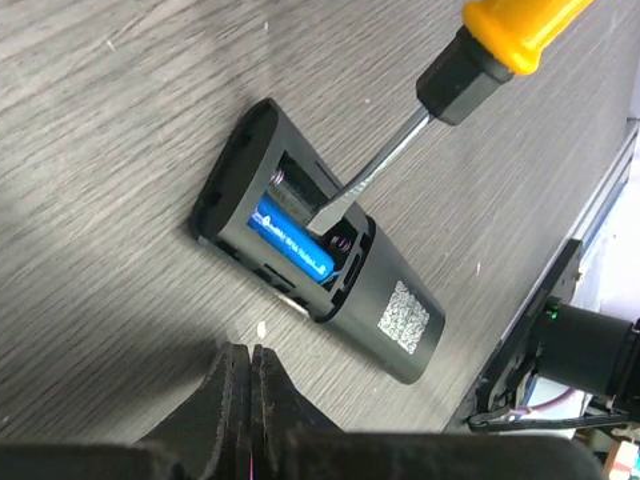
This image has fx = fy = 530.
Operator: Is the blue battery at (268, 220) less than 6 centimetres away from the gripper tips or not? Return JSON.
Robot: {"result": true}
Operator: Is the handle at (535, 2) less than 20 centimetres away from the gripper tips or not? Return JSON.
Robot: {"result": true}
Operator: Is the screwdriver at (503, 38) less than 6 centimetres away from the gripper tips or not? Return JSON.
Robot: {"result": false}
